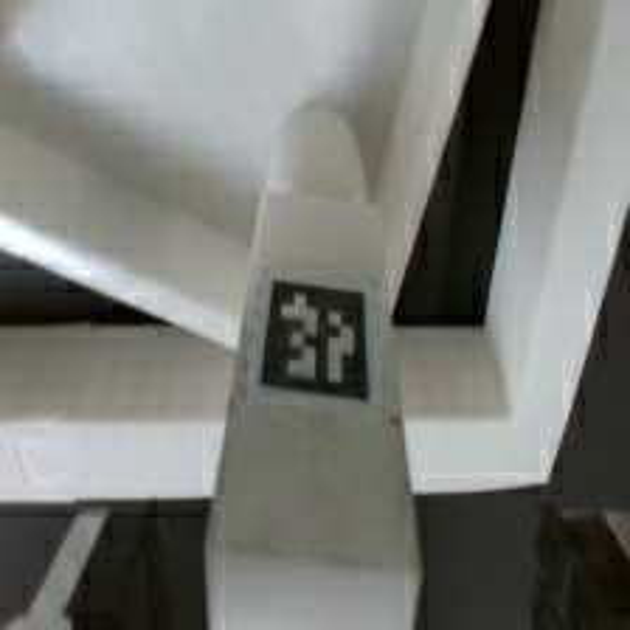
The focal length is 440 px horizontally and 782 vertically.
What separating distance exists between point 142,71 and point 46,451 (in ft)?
0.26

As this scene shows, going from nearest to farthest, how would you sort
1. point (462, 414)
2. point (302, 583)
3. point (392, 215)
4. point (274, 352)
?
point (302, 583), point (274, 352), point (392, 215), point (462, 414)

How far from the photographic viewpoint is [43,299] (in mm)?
165

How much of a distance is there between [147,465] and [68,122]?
0.07 meters

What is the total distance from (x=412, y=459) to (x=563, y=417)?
0.175 feet

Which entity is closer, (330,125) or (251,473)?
(251,473)

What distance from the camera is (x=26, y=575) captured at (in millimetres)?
213

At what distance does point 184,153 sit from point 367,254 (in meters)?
0.07

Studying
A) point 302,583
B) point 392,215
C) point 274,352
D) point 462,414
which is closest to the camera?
point 302,583

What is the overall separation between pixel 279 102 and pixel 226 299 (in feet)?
0.13

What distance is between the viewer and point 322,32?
0.444 ft

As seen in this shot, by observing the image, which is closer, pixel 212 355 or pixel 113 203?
pixel 113 203

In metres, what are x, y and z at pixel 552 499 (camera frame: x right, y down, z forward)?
(0.111, 0.051, 0.213)

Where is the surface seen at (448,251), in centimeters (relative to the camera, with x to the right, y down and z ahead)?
(4.8, -1.2, 16.7)

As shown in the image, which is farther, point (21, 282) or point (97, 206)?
point (21, 282)

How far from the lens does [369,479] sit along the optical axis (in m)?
0.07

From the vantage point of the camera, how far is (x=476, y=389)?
16.3cm

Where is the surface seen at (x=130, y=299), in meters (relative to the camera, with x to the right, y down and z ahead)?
(-0.055, -0.002, 0.131)

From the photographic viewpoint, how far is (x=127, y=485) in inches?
6.13

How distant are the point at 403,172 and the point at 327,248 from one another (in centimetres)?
3.8

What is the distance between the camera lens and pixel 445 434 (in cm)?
15.7

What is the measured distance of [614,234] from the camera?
0.13m

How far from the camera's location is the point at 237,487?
2.68 inches
